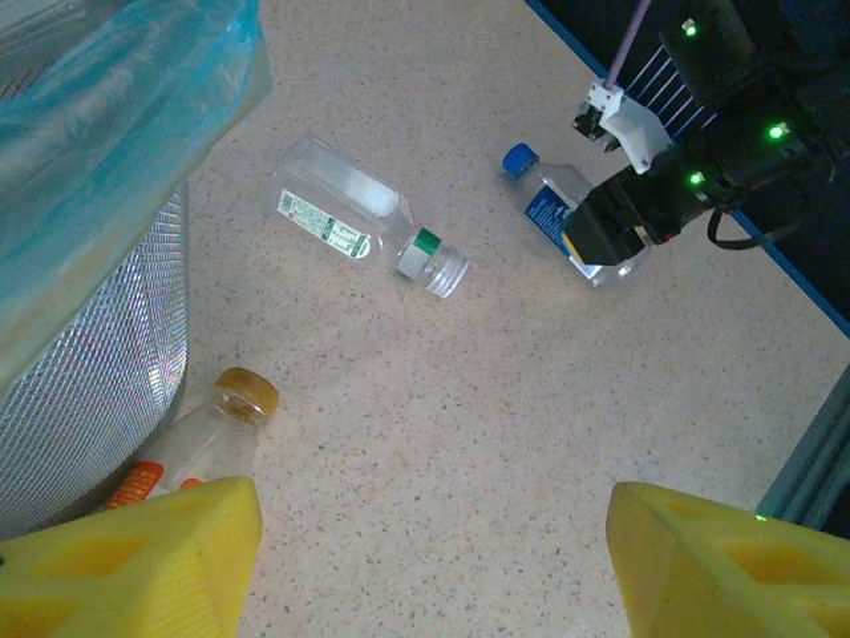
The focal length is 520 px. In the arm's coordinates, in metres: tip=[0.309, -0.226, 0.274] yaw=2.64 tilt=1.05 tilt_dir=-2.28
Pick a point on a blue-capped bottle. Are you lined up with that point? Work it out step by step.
Blue-capped bottle: pixel (550, 189)
Going straight down, the gripper lands at: (283, 587)
Gap right in the image: about 0.191 m
Gap up in the image: about 0.336 m
Image right, in the arm's axes = (cos(yaw), sin(yaw)) = (cos(2.64), sin(2.64)) = (-0.877, 0.481)
Image up, in the arm's axes = (-sin(yaw), cos(yaw)) = (-0.481, -0.877)
Move = gap right * image right + gap up * image up = 0.191 * (-0.877, 0.481) + 0.336 * (-0.481, -0.877) = (-0.329, -0.203) m
New position = tip + move = (0.309, -0.226) + (-0.329, -0.203) = (-0.020, -0.429) m
Length of the move = sqrt((-0.329)^2 + (-0.203)^2) = 0.387 m
Lined up (within 0.02 m)? 0.387 >= 0.02, so no
